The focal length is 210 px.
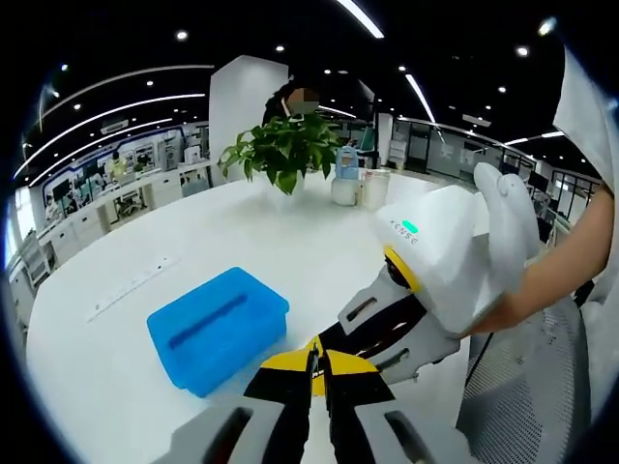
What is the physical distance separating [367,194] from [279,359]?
24.70 inches

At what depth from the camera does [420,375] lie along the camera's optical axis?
0.643ft

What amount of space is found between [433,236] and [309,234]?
44.5cm

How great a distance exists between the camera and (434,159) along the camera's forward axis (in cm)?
473.6

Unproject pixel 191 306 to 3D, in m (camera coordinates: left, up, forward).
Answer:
(0.182, -0.081, 0.238)

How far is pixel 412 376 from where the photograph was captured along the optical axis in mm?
101

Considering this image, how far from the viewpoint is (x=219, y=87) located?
6.806 feet

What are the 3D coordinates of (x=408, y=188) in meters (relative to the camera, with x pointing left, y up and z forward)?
(-0.498, 0.346, 1.037)

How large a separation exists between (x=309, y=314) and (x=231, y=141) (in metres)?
2.992

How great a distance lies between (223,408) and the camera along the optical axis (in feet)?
0.148

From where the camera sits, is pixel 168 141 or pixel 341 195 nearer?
pixel 341 195

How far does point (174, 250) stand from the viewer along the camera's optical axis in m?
0.420

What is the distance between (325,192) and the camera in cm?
83.4

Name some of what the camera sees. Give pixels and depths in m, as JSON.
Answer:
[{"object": "container", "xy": [218, 330], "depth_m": 0.247}]

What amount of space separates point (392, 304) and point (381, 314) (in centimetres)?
1.1

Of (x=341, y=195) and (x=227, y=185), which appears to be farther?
(x=227, y=185)

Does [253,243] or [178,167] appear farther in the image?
[178,167]

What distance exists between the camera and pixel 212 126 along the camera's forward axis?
2.523 m
